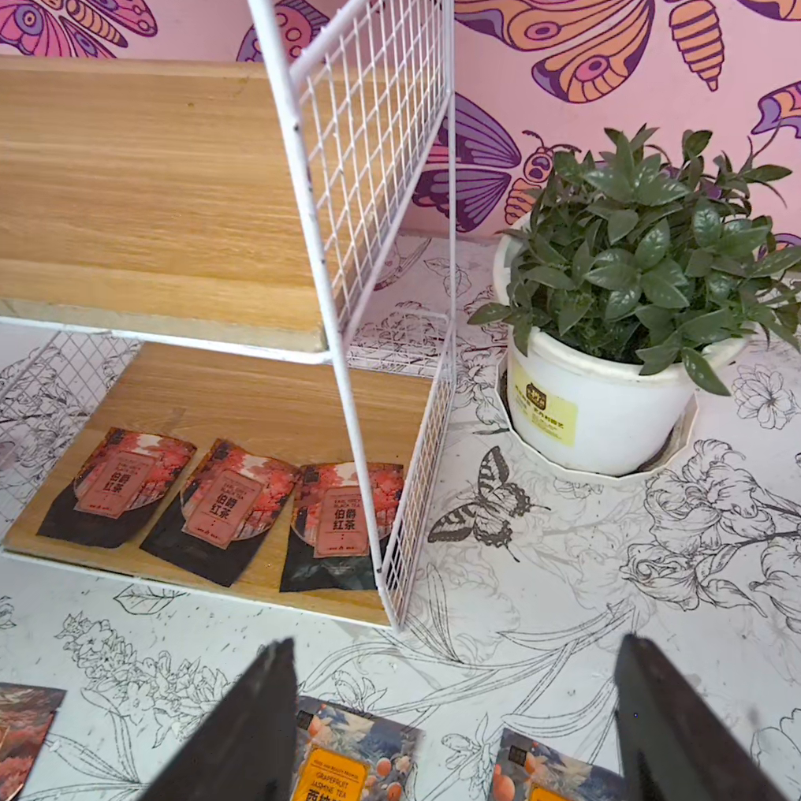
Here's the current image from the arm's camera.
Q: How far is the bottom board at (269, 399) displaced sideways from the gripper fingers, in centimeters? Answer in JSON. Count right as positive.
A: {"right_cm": -16.3}
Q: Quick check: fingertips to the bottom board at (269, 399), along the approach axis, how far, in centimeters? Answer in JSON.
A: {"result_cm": 33.5}
